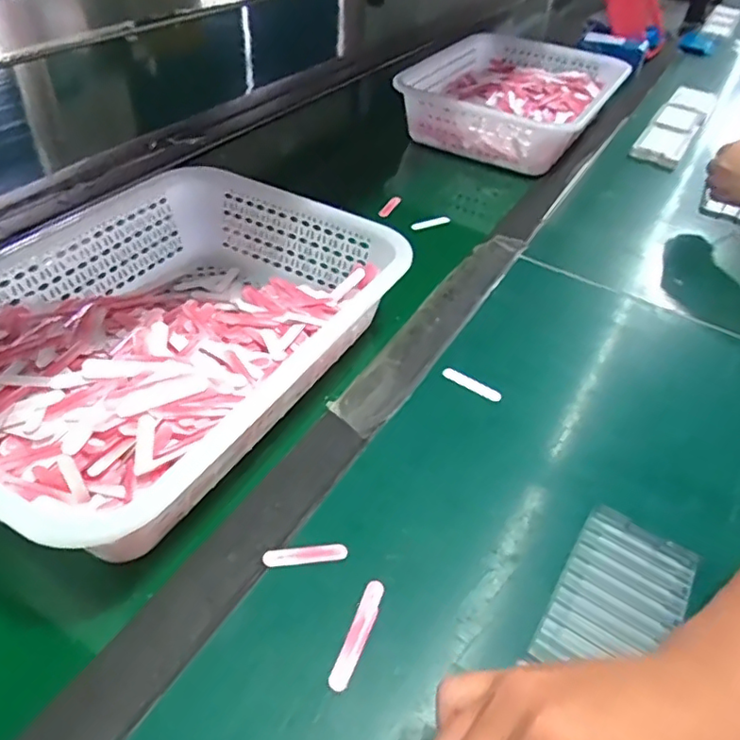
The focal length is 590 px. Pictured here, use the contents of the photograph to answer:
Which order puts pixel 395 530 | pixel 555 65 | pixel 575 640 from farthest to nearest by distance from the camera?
pixel 555 65 > pixel 395 530 > pixel 575 640

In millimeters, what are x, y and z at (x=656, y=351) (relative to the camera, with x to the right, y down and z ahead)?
(265, -17, 546)

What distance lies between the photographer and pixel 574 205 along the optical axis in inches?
29.43

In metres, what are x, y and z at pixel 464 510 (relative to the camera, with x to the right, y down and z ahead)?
(0.065, 0.096, 0.407)

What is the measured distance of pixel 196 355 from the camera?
0.42 meters

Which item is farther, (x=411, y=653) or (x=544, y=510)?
(x=544, y=510)

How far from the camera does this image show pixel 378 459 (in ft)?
1.42

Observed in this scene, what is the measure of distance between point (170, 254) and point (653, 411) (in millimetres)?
468

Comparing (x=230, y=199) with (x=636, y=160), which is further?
(x=636, y=160)

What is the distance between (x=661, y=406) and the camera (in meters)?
0.50

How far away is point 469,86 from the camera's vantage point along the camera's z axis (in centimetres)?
92.8

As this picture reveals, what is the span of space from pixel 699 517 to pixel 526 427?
13.4 centimetres

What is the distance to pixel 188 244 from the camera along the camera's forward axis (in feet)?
1.94

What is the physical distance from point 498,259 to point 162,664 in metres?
0.49

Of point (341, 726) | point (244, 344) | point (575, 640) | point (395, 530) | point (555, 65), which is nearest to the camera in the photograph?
point (341, 726)

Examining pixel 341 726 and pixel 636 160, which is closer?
pixel 341 726

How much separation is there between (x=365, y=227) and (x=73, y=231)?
246mm

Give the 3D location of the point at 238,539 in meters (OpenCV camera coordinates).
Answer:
(-0.082, 0.106, 0.370)

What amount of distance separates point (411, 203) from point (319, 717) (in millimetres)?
741

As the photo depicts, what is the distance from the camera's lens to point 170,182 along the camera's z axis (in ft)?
1.84

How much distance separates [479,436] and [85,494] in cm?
27.6

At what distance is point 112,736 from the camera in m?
0.29

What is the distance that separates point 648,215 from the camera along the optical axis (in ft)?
2.54
